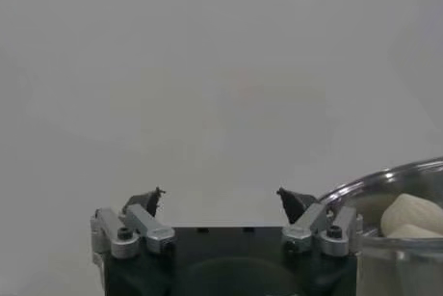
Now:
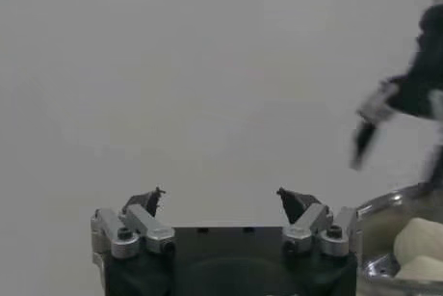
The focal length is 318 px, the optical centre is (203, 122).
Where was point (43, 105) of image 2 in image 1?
[43, 71]
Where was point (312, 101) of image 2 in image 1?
[310, 82]
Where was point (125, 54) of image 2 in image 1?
[127, 24]
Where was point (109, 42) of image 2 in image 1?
[111, 12]
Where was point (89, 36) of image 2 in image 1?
[91, 4]
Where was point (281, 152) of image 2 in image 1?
[277, 130]
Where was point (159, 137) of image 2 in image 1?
[157, 109]
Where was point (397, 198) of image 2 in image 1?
[388, 176]
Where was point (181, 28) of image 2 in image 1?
[184, 1]
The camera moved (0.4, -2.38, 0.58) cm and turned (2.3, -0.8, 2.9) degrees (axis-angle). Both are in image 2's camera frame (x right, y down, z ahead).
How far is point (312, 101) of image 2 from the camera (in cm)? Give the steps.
Match in image 1: (310, 82)
Lens distortion: small
With the camera's turn undone = (310, 82) rotated by (-2.3, 0.8, -2.9) degrees = (313, 89)
Disparity in y = 89 - 101 = -12 px
Pixels from centre = 89 - 122 = -33 px
Depth = (focal length * move down - pixels from centre * move ahead) / disparity = (318 * (-2.38) - (-33) * 0.58) / (-12) = (-756.84 - (-19.14)) / (-12) = -737.7 / (-12) = 61.5 cm
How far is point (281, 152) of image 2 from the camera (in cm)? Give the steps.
Match in image 1: (277, 130)
Lens distortion: small
With the camera's turn undone = (277, 130) rotated by (-2.3, 0.8, -2.9) degrees = (282, 139)
Disparity in y = 139 - 152 = -13 px
Pixels from centre = 139 - 122 = 17 px
Depth = (focal length * move down - pixels from centre * move ahead) / disparity = (318 * (-2.38) - 17 * 0.58) / (-13) = (-756.84 - 9.86) / (-13) = -766.7 / (-13) = 59.0 cm
